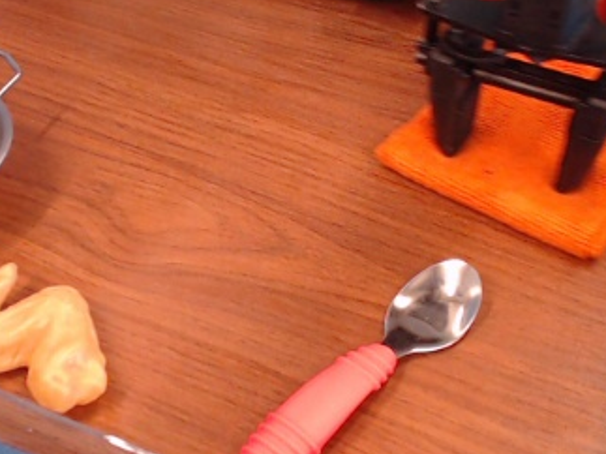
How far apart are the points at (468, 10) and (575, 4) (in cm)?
5.0
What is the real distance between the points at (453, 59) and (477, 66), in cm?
1.3
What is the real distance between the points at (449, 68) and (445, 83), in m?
0.008
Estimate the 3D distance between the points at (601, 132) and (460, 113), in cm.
6.5
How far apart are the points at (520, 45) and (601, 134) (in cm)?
4.9
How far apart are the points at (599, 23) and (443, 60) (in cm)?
6.6
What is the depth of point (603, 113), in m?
0.458
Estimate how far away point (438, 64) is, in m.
0.487
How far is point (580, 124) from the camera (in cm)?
46.6
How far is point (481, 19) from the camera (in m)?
0.475
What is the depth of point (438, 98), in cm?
49.7
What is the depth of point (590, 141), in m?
0.468
